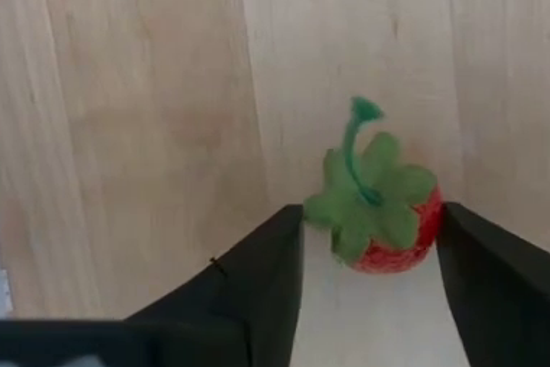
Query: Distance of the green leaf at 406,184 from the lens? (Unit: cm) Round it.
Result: 11
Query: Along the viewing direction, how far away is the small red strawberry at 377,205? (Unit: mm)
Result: 105
